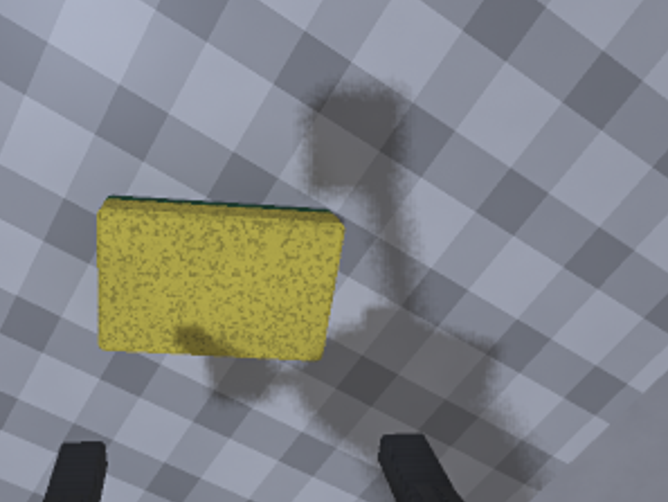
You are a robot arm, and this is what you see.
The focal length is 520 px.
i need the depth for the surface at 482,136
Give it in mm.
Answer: 248 millimetres
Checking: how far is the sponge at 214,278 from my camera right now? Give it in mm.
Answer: 213 millimetres
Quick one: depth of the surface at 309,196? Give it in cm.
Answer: 23.7 centimetres
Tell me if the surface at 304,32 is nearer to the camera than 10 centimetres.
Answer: no
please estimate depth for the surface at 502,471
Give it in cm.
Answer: 32.2 centimetres
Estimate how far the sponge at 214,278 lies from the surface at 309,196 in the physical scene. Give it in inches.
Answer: 2.2 inches
